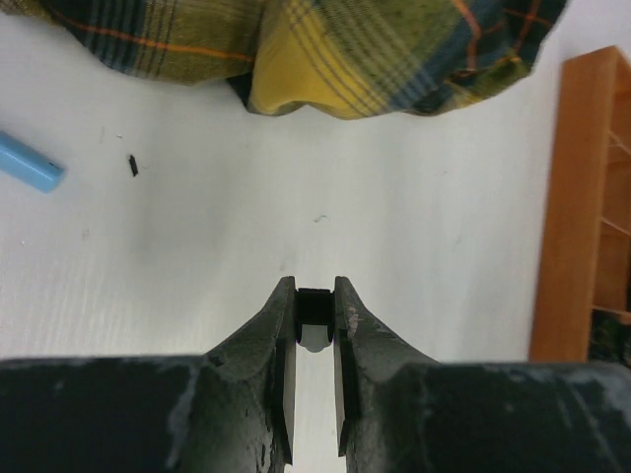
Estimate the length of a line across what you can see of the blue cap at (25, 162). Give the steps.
Physical size ≈ 1.2 cm
Opposite edges: (17, 177), (33, 150)
Apparent size = √((33 − 17)² + (177 − 150)²) = 31 px
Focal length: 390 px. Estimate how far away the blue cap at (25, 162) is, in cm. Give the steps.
Distance from the camera = focal length × physical size / apparent size = 390 × 1.2 / 31 = 15.1 cm
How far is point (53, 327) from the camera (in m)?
0.158
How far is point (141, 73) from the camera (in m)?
0.158
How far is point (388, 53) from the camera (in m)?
0.127
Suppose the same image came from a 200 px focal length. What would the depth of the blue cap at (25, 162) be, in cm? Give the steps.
Distance from the camera = focal length × physical size / apparent size = 200 × 1.2 / 31 = 7.7 cm
